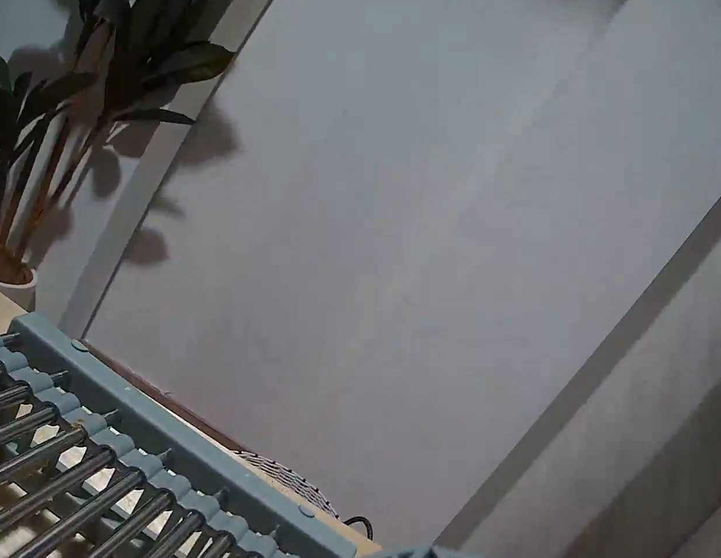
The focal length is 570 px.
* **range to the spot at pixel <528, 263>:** 1.5 m.
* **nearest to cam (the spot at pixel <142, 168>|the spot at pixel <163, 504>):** The spot at pixel <163, 504>.
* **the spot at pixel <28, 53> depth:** 1.6 m.
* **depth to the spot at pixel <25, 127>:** 1.5 m.
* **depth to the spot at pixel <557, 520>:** 1.7 m.
